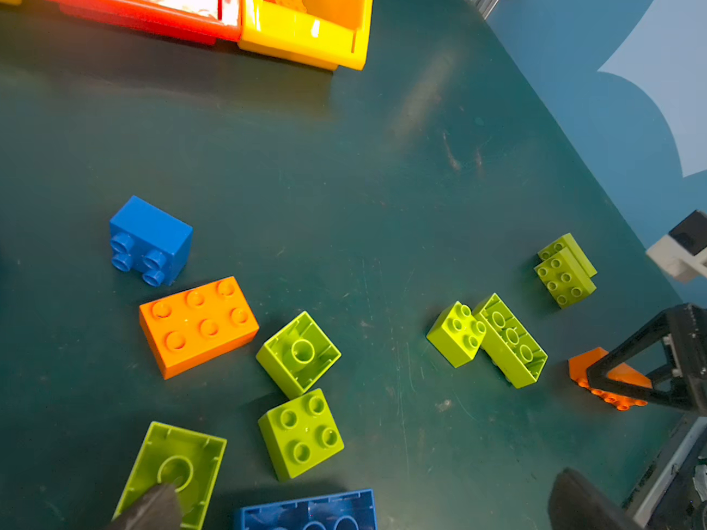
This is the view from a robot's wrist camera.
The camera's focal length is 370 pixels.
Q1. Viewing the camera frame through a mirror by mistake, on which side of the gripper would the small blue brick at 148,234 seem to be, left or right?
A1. right

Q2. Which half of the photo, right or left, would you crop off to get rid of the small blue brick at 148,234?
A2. left

